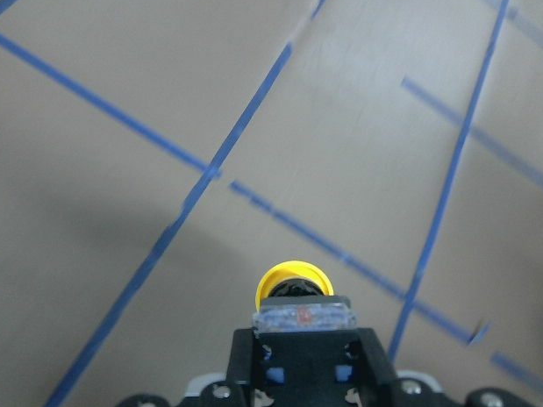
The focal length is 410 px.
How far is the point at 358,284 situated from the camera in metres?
0.455

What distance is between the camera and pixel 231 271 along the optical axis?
0.393 meters

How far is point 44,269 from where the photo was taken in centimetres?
31.8

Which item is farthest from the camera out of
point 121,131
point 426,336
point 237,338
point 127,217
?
point 426,336

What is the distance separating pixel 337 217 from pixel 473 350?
0.720 ft

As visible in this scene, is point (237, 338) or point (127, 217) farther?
point (127, 217)

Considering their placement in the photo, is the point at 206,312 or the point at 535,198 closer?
the point at 206,312

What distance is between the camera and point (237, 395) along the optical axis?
0.111 m

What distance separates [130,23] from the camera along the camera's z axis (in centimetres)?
44.0

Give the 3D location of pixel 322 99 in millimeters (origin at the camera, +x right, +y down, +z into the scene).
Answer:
(63, -129, 502)

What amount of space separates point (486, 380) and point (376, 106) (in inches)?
13.70

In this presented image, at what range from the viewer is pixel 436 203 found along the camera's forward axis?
1.640 feet

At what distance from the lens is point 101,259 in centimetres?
34.1

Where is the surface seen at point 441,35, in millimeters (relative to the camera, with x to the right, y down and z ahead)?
(232, -229, 552)

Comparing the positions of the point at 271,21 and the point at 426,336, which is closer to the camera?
the point at 426,336

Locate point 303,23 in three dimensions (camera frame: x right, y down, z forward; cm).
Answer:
(4.0, -23.0, 51.8)

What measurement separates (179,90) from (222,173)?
104 millimetres

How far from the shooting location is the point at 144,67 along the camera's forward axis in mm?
428

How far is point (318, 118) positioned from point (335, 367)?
39.0 centimetres

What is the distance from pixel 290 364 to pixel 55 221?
271 millimetres

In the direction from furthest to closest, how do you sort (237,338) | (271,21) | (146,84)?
(271,21) → (146,84) → (237,338)

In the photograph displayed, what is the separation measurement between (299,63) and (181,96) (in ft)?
0.526

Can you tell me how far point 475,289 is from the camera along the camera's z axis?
484mm
